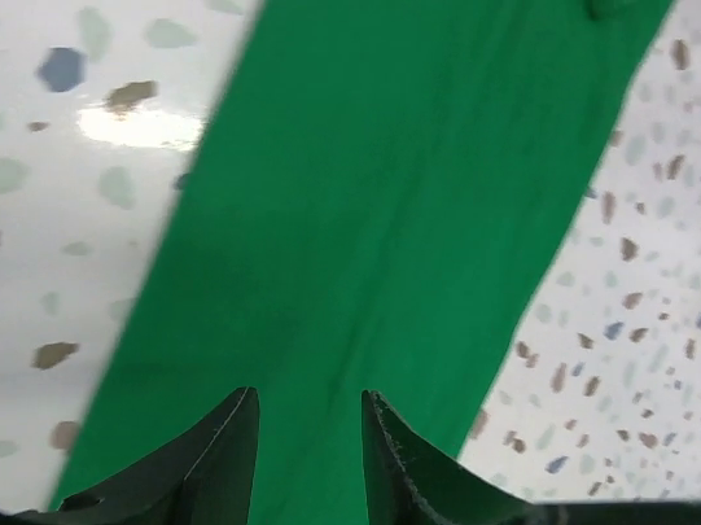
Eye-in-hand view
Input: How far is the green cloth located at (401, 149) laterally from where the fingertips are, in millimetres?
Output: 40 right
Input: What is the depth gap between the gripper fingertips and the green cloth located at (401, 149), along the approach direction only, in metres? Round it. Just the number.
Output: 0.13
